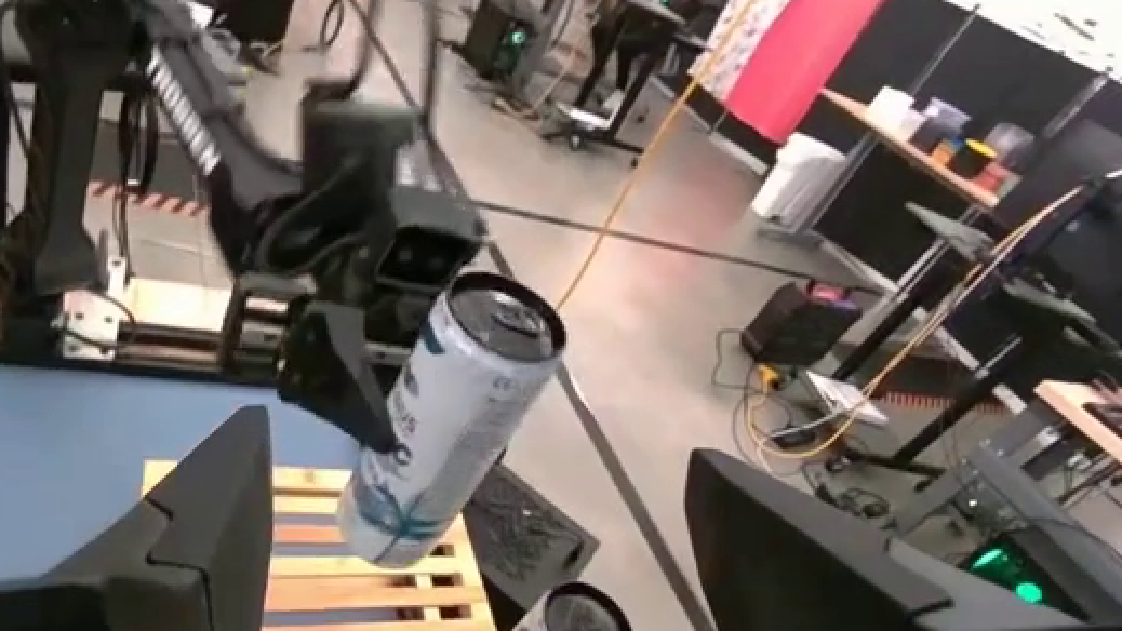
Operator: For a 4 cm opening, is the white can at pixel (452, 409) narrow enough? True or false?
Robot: False
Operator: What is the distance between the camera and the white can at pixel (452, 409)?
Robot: Approximately 29.5 cm
